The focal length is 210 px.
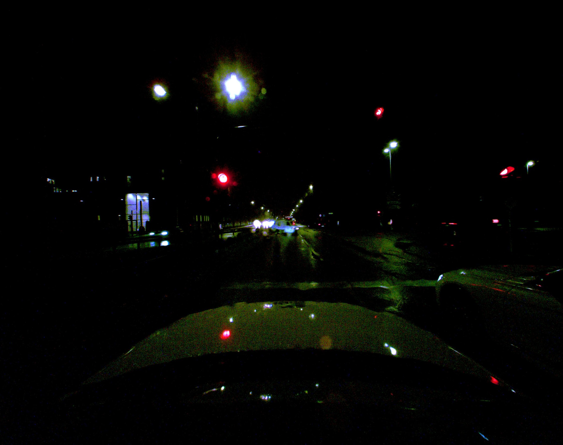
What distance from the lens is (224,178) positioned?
887cm

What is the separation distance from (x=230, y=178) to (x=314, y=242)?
8400 mm

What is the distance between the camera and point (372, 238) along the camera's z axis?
16.9 m

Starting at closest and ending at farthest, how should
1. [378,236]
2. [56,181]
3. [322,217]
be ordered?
1. [56,181]
2. [378,236]
3. [322,217]

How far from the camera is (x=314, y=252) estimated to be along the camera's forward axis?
10.2 m

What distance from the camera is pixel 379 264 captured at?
7.39 meters

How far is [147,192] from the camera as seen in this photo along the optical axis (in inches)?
1675

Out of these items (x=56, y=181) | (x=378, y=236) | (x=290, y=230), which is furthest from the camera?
(x=290, y=230)

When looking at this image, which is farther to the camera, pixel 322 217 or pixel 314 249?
pixel 322 217

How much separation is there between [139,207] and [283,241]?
67.3 ft

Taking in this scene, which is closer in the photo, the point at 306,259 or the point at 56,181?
the point at 56,181

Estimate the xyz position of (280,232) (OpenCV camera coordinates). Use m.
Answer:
(-0.54, 1.30, 24.18)

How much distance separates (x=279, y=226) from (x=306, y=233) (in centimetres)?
327

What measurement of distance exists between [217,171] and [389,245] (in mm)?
10256

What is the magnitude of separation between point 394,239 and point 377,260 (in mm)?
9128

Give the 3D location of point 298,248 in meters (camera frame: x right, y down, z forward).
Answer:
(0.72, 1.53, 11.92)

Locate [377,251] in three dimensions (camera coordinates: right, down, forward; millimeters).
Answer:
(4547, 1454, 10387)

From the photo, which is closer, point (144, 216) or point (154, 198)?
point (144, 216)

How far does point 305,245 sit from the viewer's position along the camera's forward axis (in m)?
13.0

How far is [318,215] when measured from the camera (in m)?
52.9

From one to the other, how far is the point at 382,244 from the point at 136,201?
3039 cm

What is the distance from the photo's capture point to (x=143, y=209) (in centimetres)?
2864

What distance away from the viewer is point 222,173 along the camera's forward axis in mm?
8885
